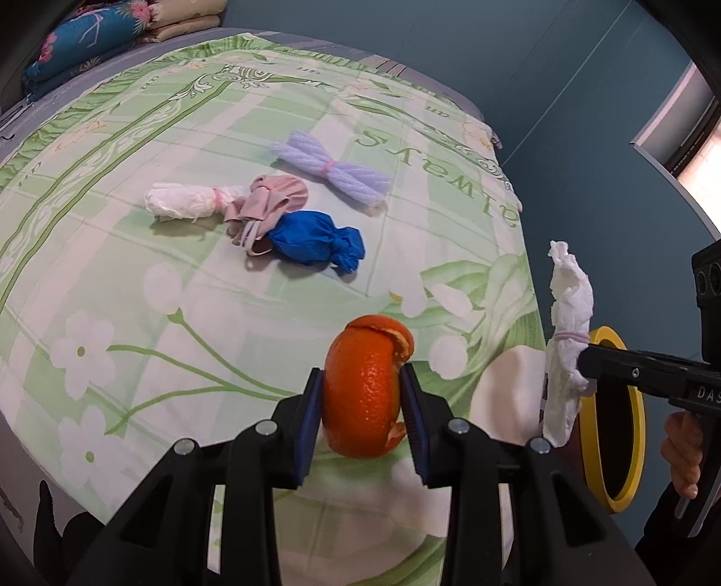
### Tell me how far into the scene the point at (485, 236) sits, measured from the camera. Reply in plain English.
37.4 centimetres, roughly.

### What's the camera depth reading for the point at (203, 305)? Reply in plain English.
The point at (203, 305) sits about 19.0 centimetres away.

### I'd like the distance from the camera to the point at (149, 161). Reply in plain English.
Depth: 24.2 centimetres.

